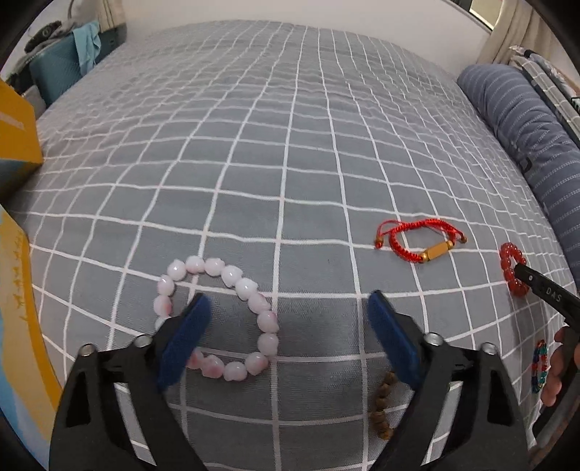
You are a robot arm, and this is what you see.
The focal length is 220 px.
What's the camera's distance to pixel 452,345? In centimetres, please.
Maybe 11.3 centimetres.
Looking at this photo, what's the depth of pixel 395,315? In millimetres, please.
I'd estimate 85 millimetres.
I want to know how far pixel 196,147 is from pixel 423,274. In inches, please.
Somewhere around 8.9 inches.
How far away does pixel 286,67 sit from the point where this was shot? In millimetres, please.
Around 365 millimetres.
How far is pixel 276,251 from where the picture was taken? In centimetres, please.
Close to 14.2 centimetres.
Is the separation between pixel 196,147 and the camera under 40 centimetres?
Yes
